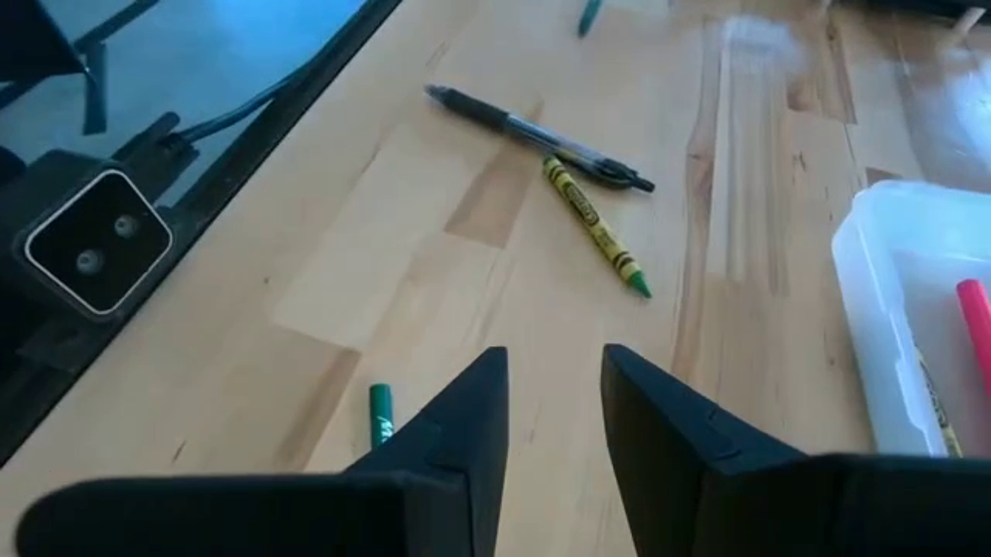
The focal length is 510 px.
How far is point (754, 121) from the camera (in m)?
0.30
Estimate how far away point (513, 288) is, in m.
0.22
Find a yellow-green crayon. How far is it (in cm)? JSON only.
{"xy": [613, 249], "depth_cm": 23.2}
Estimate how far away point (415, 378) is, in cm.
19.4
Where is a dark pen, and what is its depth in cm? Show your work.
Pixel: (617, 177)
Edges: (426, 90), (651, 191)
Span in pixels = sqrt((651 - 426)^2 + (191 - 90)^2) = 247 px
True span: about 13.8 cm
Distance from the camera = focal length * true span / span in pixels = 510 * 13.8 / 247 = 28.5 cm
